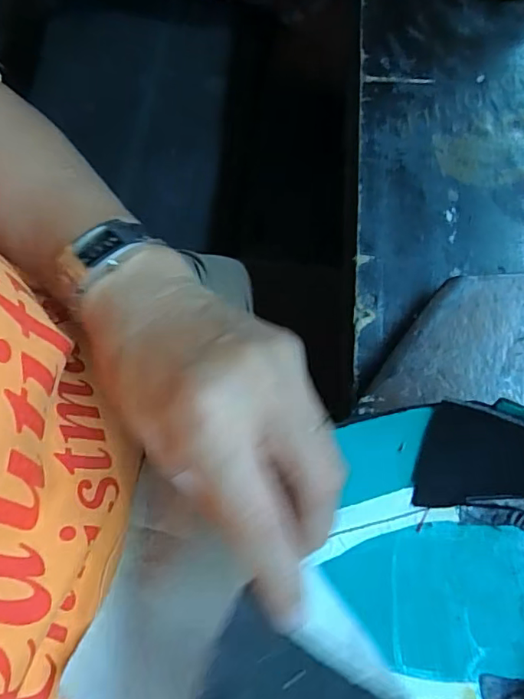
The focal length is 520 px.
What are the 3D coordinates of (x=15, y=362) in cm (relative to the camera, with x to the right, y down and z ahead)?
(-9.5, 0.3, 21.2)

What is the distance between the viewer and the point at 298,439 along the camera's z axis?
18.6 cm

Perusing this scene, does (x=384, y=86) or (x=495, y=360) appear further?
(x=384, y=86)

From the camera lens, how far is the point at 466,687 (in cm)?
26.1

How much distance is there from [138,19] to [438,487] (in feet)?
2.130

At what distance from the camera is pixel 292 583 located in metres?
0.190

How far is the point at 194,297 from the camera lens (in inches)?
8.90

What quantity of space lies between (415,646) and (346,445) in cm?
10.1

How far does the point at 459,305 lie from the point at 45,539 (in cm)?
23.1

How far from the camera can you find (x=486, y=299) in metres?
0.288

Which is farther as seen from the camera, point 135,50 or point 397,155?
point 135,50

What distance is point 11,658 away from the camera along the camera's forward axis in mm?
207

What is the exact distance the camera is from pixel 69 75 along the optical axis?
627 millimetres

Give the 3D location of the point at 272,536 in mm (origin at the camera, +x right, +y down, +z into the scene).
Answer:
(4, 60, 182)

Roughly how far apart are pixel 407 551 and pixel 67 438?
17.4 centimetres

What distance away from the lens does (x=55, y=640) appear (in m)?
0.248

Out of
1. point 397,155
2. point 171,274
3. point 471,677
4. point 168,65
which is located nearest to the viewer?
point 171,274

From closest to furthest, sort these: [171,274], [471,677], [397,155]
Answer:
[171,274] → [471,677] → [397,155]

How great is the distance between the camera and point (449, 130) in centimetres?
32.8

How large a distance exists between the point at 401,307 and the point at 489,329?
2.06 inches

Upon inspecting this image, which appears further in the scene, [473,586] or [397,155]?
[397,155]

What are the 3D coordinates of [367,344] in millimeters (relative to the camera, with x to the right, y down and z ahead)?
(64, -5, 312)

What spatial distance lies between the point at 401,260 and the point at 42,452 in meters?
0.221
